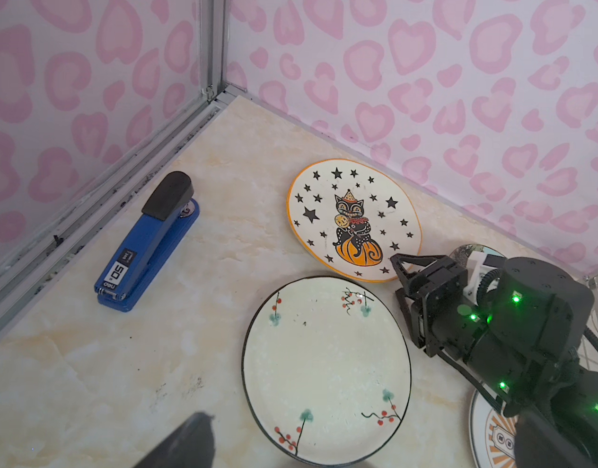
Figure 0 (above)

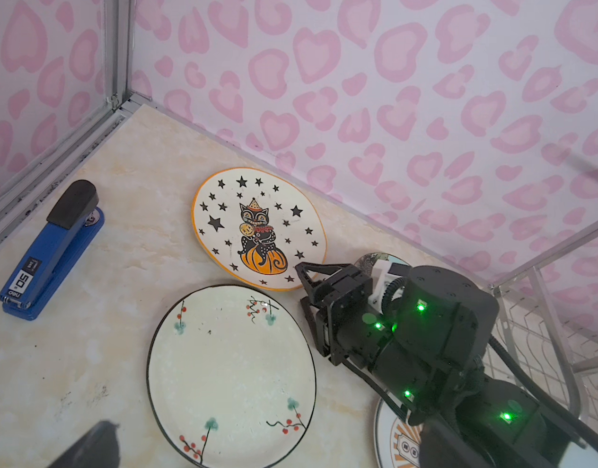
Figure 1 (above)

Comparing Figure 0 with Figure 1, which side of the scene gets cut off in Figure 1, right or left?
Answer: left
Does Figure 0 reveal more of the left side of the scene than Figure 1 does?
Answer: yes
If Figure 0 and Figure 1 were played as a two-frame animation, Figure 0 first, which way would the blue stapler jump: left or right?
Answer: left
